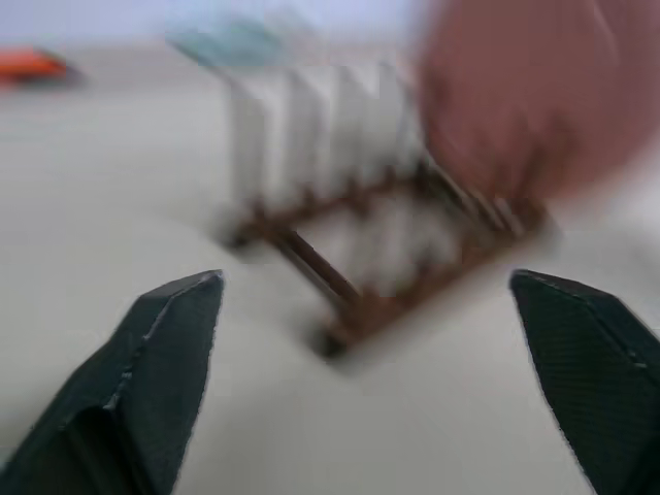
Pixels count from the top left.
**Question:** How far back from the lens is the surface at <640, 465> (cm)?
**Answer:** 6.1 centimeters

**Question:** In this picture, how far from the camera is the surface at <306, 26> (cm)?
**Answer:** 70.5 centimeters

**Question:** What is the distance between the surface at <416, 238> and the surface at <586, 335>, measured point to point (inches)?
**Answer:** 8.4 inches

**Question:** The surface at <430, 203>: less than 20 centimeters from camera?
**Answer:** No

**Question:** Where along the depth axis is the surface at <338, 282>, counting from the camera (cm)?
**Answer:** 22.5 centimeters

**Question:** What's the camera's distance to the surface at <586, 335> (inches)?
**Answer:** 2.8 inches

